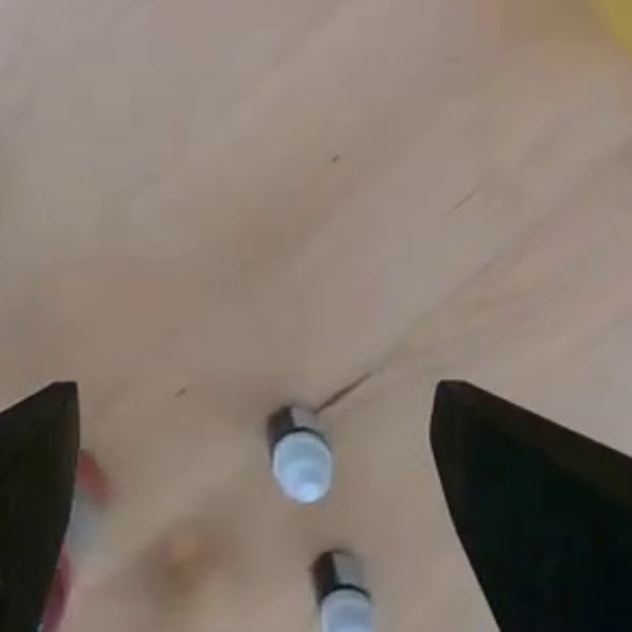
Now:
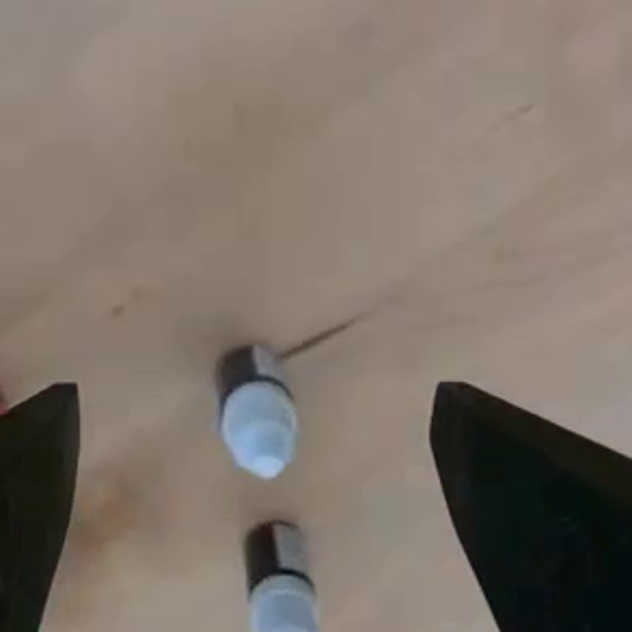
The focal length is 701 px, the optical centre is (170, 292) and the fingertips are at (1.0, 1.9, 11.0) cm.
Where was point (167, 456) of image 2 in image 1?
[237, 506]
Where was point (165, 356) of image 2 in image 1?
[223, 424]
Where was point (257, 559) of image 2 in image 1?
[322, 582]
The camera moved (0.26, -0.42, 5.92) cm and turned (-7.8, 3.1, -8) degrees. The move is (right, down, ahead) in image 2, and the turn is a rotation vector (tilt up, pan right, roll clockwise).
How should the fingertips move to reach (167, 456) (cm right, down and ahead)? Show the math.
Match in image 1: (237, 506)
Lens distortion: small
Corrected for the turn = (237, 506) rotated by (7.8, -3.1, 8) degrees = (175, 409)
Shift in y = 409 - 456 = -47 px
Pixels from centre = 409 - 292 = 117 px
Depth = (focal length * move down - pixels from centre * move ahead) / shift = (701 * (-0.42) - 117 * 5.92) / (-47) = (-294.42 - 692.64) / (-47) = -987.06 / (-47) = 21.0 cm
Right of the camera = (x - centre x) * depth / focal length = (167 - 170) * 21.0 / 701 = -0.1 cm
Down from the camera = (y - centre y) * depth / focal length = (456 - 292) * 21.0 / 701 = 4.9 cm
Offset = (right, down, depth) - fingertips = (-0.1, 4.9, 21.0) - (1.0, 1.9, 11.0) = (-1.1, 3.0, 10.0) cm
Between the fingers? no
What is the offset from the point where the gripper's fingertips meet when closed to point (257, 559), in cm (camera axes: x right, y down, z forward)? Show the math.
Match in image 1: (322, 582)
Lens distortion: small
Corrected for the turn = (322, 582) rotated by (7.8, -3.1, 8) degrees = (244, 488)
Shift in y = 488 - 559 = -71 px
Pixels from centre = 488 - 292 = 196 px
Depth = (focal length * move down - pixels from centre * move ahead) / shift = (701 * (-0.42) - 196 * 5.92) / (-71) = (-294.42 - 1160.32) / (-71) = -1454.74 / (-71) = 20.5 cm
Right of the camera = (x - centre x) * depth / focal length = (257 - 170) * 20.5 / 701 = 2.5 cm
Down from the camera = (y - centre y) * depth / focal length = (559 - 292) * 20.5 / 701 = 7.8 cm
Offset = (right, down, depth) - fingertips = (2.5, 7.8, 20.5) - (1.0, 1.9, 11.0) = (1.5, 5.9, 9.5) cm
Between the fingers? no
